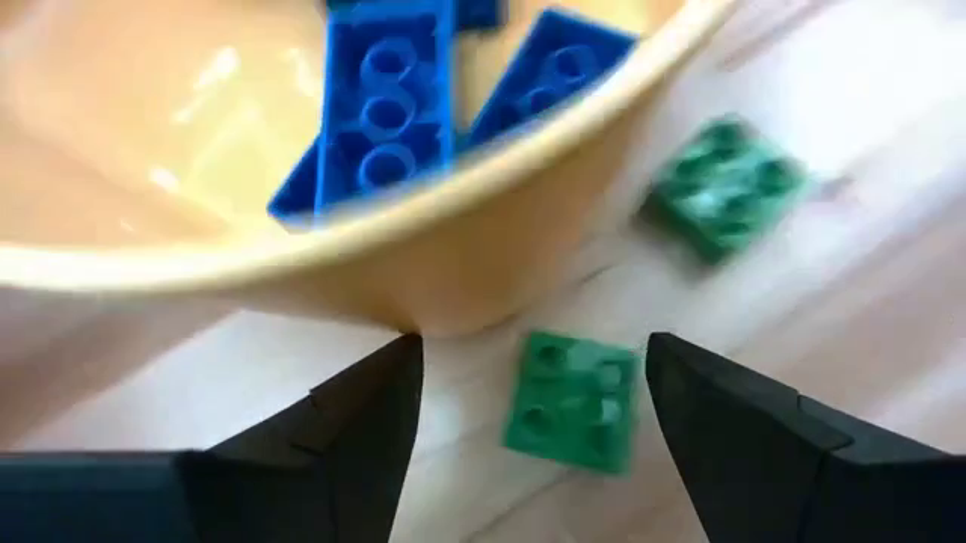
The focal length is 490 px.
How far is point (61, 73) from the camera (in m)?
0.19
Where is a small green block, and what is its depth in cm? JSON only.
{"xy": [571, 420], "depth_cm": 12.4}
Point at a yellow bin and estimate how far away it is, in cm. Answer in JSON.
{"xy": [162, 91], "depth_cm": 18.6}
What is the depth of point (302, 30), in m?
0.18
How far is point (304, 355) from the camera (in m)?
0.15
